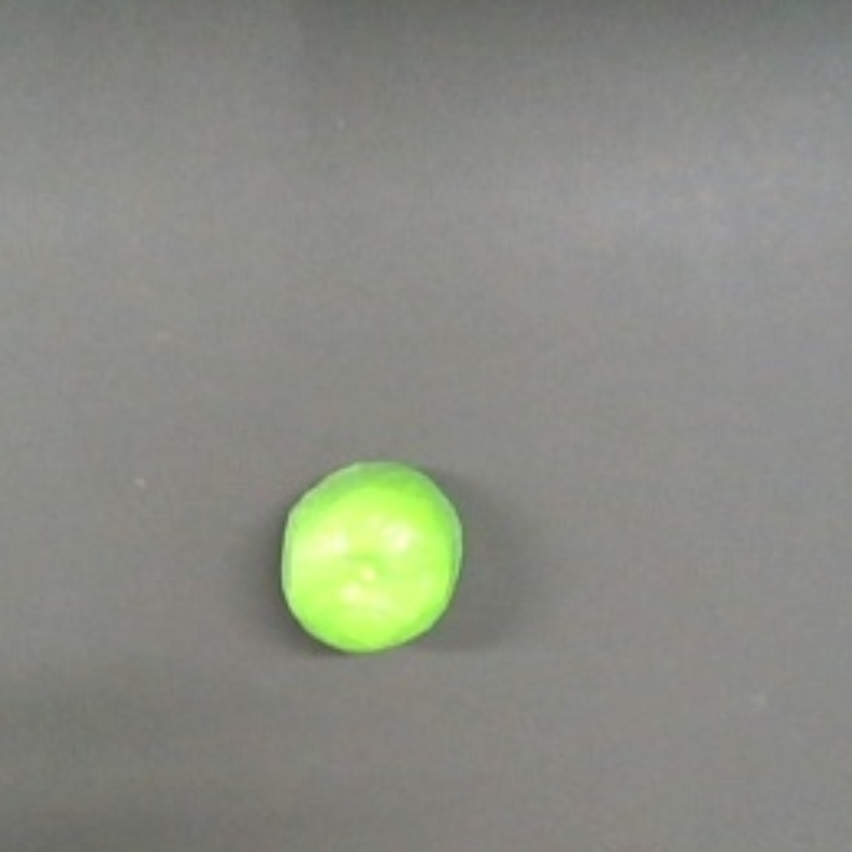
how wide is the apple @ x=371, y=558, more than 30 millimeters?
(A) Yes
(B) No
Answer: (A)
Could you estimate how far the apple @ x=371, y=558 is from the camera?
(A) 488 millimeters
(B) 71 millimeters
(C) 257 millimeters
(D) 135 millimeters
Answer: (A)
